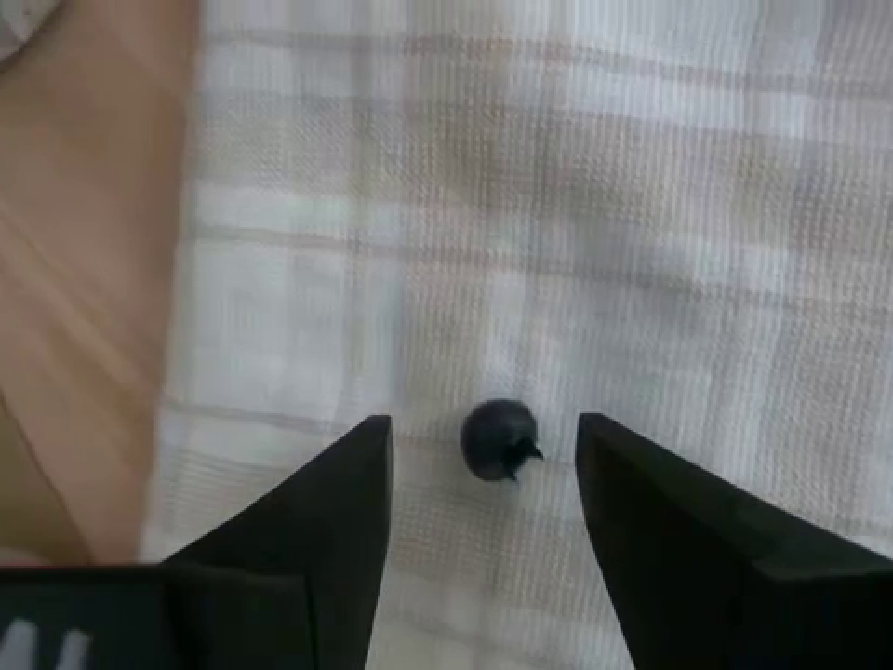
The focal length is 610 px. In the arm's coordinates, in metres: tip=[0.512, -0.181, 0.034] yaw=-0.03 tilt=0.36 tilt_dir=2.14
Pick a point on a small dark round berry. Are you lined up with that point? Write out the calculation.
Small dark round berry: pixel (501, 442)
Spot straight below the gripper: (497, 434)
Error right in the picture ≈ 0.001 m
Error up in the picture ≈ -0.002 m
Picture right, in the arm's axes = (cos(yaw), sin(yaw)) = (cos(-0.03), sin(-0.03)) = (1.000, -0.030)
Picture up, in the arm's axes = (-sin(yaw), cos(yaw)) = (0.030, 1.000)
Move = error right × picture right + error up × picture up = 0.001 × (1.000, -0.030) + (-0.002) × (0.030, 1.000) = (0.001, -0.002) m
Goal = tip + move = (0.512, -0.181) + (0.001, -0.002) = (0.513, -0.183) m
Length of the move = √(0.001² + (-0.002)²) = 0.002 m
Lined up (within 0.02 m)? 0.002 < 0.02, so yes
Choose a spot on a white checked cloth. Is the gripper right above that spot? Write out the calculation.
White checked cloth: pixel (668, 205)
Spot straight below the gripper: (497, 434)
Error right in the picture ≈ 0.031 m
Error up in the picture ≈ 0.043 m
Picture right, in the arm's axes = (cos(yaw), sin(yaw)) = (cos(-0.03), sin(-0.03)) = (1.000, -0.030)
Picture up, in the arm's axes = (-sin(yaw), cos(yaw)) = (0.030, 1.000)
Move = error right × picture right + error up × picture up = 0.031 × (1.000, -0.030) + 0.043 × (0.030, 1.000) = (0.032, 0.042) m
Goal = tip + move = (0.512, -0.181) + (0.032, 0.042) = (0.544, -0.139) m
Length of the move = √(0.032² + 0.042²) = 0.053 m
Lined up (within 0.02 m)? 0.053 ≥ 0.02, so no
